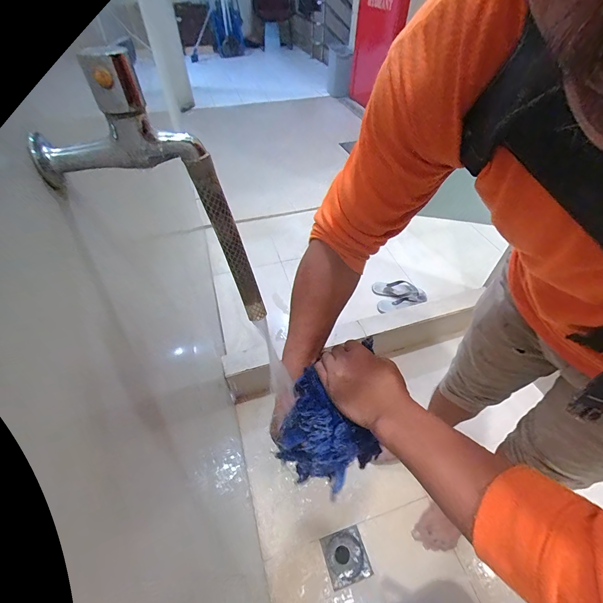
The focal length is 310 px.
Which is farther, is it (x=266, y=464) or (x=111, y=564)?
(x=266, y=464)

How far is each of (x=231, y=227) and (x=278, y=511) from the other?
0.949 metres

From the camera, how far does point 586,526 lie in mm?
202

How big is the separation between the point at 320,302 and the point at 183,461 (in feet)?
2.592

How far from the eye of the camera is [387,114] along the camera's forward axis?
0.892ft

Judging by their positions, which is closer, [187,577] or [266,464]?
[187,577]

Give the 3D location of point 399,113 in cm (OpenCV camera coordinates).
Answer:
(8.4, -16.1, 26.1)

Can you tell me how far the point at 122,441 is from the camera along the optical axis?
2.750ft

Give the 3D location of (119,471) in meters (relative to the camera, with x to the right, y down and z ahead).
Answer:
(-0.491, 0.458, 0.828)

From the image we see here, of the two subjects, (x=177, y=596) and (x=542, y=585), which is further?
(x=177, y=596)

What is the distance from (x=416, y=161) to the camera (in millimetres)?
278

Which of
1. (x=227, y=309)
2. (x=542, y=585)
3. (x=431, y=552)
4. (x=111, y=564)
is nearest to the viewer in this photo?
(x=542, y=585)

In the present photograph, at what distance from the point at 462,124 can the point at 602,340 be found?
0.825ft

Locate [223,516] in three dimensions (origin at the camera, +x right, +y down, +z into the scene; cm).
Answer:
(-22.7, 62.6, 89.2)

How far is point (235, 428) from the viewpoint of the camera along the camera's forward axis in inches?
39.76

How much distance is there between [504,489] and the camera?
0.242 metres

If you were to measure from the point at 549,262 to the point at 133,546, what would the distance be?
1.062 metres

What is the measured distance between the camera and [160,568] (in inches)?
30.82

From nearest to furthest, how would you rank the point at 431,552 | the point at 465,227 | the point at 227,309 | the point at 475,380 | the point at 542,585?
the point at 542,585 → the point at 475,380 → the point at 431,552 → the point at 227,309 → the point at 465,227

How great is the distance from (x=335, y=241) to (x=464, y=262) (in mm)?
1402

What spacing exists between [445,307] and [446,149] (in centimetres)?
105.4

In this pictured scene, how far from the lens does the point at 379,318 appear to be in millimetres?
1171

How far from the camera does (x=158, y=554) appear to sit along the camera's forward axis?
79.7 centimetres
